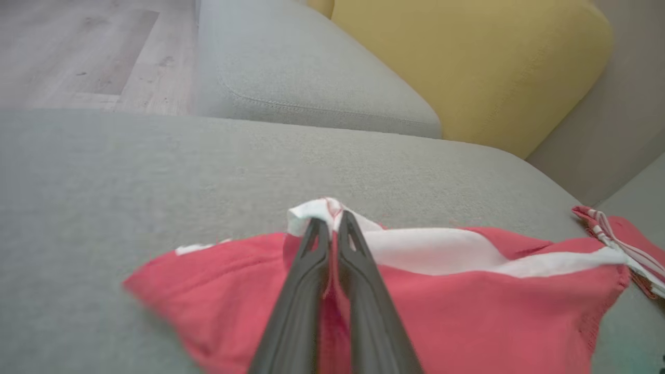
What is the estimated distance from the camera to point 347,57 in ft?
2.272

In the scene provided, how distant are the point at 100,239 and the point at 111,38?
157.0 cm

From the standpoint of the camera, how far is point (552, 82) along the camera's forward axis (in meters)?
0.558

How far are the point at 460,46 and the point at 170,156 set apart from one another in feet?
2.388

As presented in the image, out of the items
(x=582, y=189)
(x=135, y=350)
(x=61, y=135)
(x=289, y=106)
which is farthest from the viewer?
(x=582, y=189)

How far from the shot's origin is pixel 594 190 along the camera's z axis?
64.6 centimetres

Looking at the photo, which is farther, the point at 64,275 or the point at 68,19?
the point at 68,19

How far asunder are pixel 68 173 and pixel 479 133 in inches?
29.35

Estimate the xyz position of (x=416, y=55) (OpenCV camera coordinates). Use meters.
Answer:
(0.258, -0.447, 0.774)

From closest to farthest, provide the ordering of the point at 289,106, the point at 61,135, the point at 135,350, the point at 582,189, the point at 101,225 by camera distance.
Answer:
the point at 135,350 < the point at 101,225 < the point at 61,135 < the point at 289,106 < the point at 582,189

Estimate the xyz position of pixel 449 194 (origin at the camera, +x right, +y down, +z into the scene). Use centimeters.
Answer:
(14.1, -0.7, 30.8)

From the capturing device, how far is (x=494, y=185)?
37.2 cm

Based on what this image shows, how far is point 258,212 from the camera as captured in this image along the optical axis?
0.202 metres

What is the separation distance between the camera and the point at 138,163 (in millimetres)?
205

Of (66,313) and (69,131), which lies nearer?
(66,313)

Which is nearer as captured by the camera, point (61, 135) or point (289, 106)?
point (61, 135)

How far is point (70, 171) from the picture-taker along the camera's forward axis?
0.181m

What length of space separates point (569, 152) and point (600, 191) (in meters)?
0.139

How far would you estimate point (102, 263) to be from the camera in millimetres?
142

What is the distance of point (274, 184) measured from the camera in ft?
0.755

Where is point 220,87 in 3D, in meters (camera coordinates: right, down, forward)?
(-0.208, -0.207, 0.460)

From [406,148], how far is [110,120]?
35.1cm

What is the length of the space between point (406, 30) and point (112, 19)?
1573 mm
